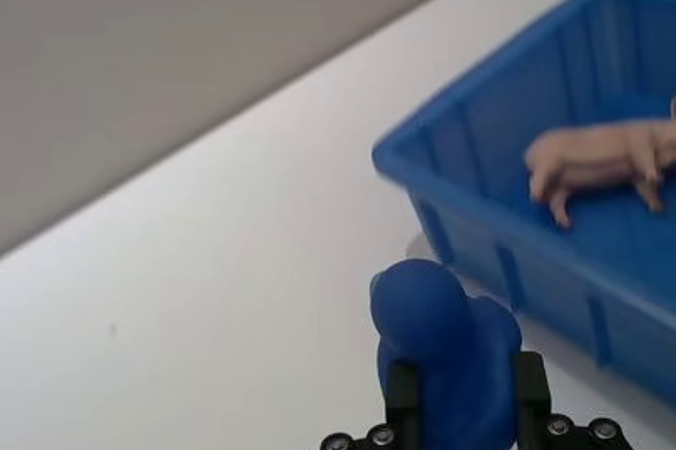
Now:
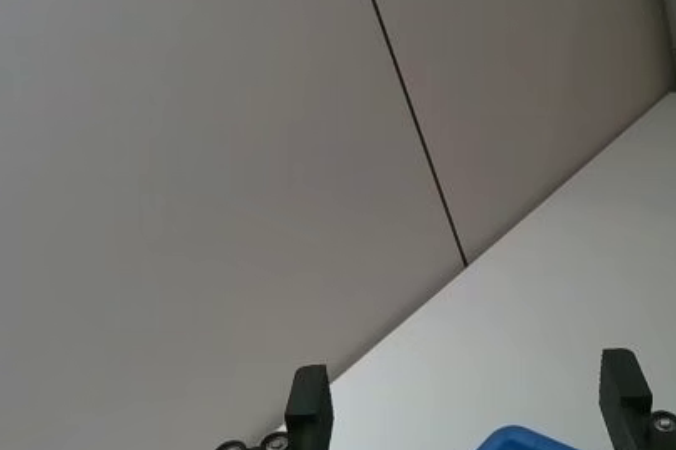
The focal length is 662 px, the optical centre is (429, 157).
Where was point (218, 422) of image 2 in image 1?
[313, 13]
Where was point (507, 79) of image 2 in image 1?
out of view
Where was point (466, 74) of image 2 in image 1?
out of view
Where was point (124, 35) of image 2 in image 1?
out of view
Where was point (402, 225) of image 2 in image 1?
out of view
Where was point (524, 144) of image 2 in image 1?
out of view
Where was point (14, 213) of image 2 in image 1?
out of view
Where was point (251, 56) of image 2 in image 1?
out of view
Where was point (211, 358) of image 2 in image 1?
out of view
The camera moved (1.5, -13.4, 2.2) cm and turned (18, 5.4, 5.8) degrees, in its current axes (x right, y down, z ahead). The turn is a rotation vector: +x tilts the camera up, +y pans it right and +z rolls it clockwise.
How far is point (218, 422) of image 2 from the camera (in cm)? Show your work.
Same point in image 1: (313, 13)
Lens distortion: small
With the camera's turn undone = (313, 13) rotated by (-18, -5.4, -5.8) degrees = (246, 238)
Shift in y = 238 − 422 = -184 px
Pixels from centre = 238 − 157 = 81 px
Depth = (focal length × move down − pixels from centre × move ahead) / shift = (662 × (-13.4) − 81 × 2.2) / (-184) = (-8870.8 − 178.2) / (-184) = -9049 / (-184) = 49.2 cm
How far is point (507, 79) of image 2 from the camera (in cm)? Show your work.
Same point in image 1: out of view, so can't triangulate
Estimated depth ≈ 67.4 cm
